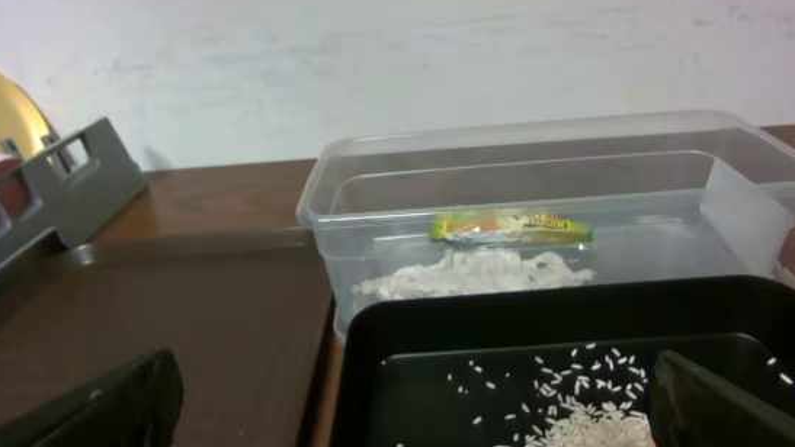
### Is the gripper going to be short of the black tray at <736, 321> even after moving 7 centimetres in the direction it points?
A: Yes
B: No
A

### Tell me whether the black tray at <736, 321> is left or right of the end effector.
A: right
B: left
A

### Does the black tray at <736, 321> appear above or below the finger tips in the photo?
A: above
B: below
A

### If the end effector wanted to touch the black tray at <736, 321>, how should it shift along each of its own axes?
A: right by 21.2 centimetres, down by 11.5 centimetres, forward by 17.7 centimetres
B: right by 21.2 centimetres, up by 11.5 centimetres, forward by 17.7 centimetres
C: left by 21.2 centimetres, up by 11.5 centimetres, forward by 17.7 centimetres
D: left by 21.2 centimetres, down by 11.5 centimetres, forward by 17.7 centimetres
A

